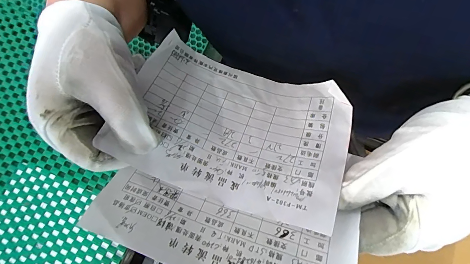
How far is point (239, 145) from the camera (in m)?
0.17
